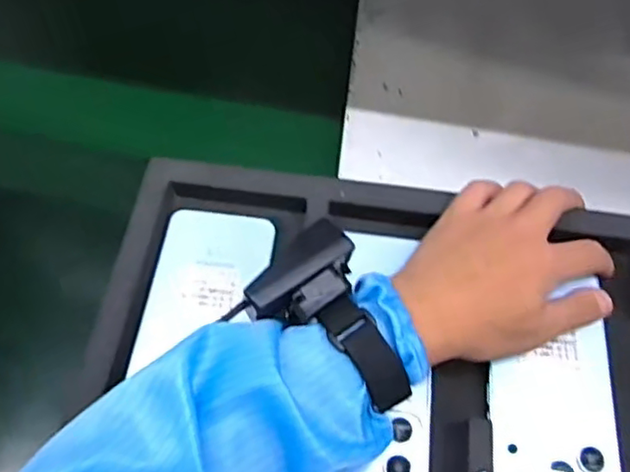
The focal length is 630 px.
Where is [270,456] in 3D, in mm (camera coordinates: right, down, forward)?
(-22, 106, 325)

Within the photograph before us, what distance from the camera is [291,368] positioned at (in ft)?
1.104

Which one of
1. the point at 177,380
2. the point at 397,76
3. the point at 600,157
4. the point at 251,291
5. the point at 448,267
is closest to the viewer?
the point at 177,380

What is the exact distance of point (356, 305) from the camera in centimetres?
35.9

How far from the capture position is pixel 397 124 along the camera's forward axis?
61.1 centimetres

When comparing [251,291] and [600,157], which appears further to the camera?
[600,157]

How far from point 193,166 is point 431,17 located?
38.7cm

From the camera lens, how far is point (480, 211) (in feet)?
1.363

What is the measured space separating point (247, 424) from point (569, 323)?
0.211 meters

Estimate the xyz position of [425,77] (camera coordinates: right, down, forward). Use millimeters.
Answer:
(118, -170, 648)

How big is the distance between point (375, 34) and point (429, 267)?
37.8 cm

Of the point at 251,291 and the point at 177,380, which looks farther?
the point at 251,291

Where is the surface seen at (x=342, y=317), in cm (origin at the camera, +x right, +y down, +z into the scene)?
(1.5, 4.3, 35.6)

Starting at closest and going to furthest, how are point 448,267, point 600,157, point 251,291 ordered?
point 251,291, point 448,267, point 600,157

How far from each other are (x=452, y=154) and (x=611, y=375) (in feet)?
0.820

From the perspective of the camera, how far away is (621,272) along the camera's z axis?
0.434m

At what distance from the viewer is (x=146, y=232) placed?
16.58 inches

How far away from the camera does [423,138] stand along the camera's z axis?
0.601 meters

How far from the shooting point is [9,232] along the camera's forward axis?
52.3cm

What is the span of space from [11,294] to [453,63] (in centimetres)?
48.5

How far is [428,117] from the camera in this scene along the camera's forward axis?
0.621m

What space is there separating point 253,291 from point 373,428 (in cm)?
9.9

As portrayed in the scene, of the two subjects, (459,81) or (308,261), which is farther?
(459,81)
